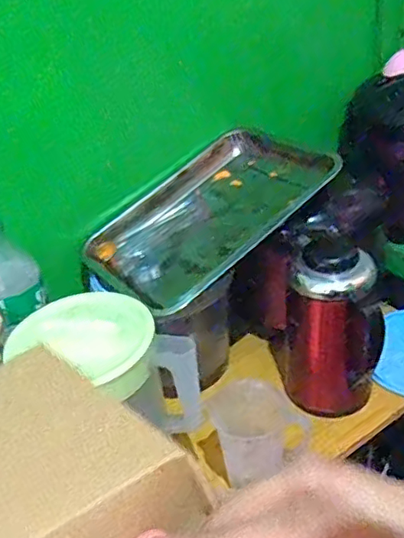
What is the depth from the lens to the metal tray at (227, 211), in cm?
87.8
